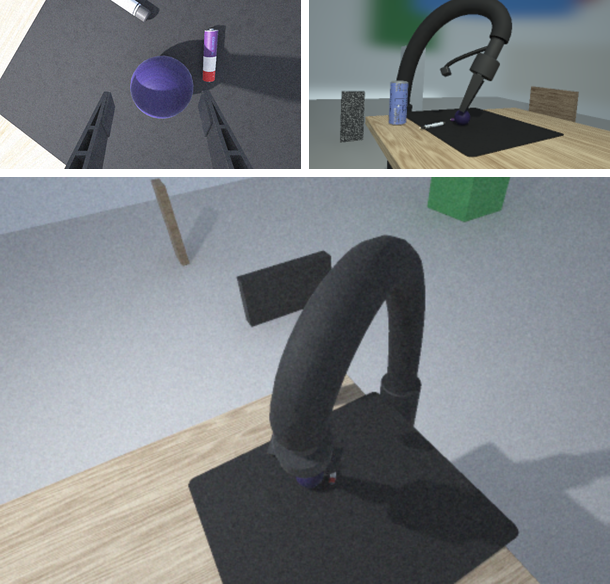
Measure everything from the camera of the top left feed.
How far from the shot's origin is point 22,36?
180 millimetres

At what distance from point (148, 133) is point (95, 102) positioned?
7.1 centimetres

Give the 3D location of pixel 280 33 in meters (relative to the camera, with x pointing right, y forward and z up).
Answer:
(0.104, 0.137, 0.041)

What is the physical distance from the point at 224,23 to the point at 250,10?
0.066 feet

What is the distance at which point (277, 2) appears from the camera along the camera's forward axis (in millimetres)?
129

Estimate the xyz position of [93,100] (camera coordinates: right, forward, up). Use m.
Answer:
(-0.064, 0.195, -0.018)

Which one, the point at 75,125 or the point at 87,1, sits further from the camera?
the point at 75,125

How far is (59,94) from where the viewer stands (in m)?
0.20

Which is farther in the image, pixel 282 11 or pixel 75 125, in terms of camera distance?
pixel 75 125

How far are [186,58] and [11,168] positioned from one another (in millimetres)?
335

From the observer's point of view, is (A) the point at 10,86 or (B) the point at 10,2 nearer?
(B) the point at 10,2

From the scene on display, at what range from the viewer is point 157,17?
147 millimetres

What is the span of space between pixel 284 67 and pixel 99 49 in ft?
0.55

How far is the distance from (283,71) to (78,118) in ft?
0.72

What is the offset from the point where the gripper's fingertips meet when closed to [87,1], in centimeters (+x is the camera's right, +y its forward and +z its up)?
(-6.0, 2.7, 8.4)

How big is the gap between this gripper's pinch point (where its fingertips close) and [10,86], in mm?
192

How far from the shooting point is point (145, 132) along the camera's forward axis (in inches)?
7.93

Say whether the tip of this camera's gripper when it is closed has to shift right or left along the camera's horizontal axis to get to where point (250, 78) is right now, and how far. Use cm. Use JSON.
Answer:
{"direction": "right", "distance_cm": 8.7}

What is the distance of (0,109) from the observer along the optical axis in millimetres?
227

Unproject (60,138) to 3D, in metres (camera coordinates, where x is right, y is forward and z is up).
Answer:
(-0.121, 0.230, -0.073)

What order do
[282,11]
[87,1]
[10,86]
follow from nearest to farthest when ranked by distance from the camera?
[282,11], [87,1], [10,86]

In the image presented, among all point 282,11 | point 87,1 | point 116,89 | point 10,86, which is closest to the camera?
point 282,11

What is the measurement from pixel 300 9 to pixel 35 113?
290mm

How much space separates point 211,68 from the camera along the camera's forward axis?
147 millimetres

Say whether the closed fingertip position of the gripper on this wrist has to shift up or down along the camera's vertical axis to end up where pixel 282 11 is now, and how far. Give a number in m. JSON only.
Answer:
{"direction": "up", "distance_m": 0.066}

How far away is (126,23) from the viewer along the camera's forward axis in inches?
6.06

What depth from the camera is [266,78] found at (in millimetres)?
153
